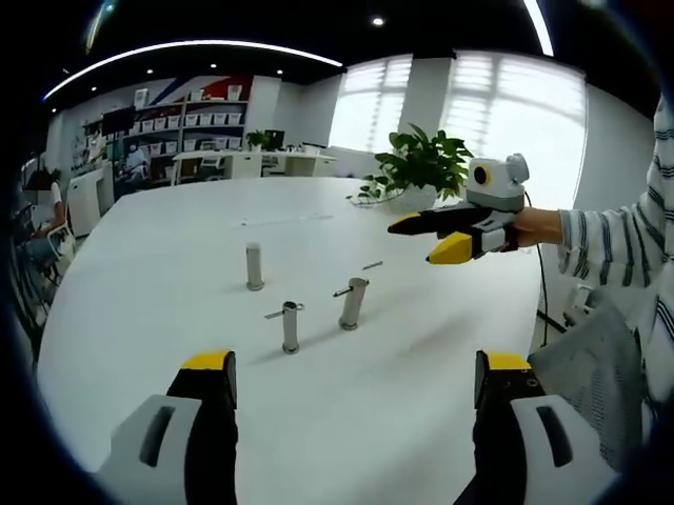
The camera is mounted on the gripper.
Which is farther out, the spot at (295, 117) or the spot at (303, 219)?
The spot at (295, 117)
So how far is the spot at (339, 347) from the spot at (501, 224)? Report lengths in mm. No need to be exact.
230 mm
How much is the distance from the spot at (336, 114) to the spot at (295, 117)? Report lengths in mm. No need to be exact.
1698 mm
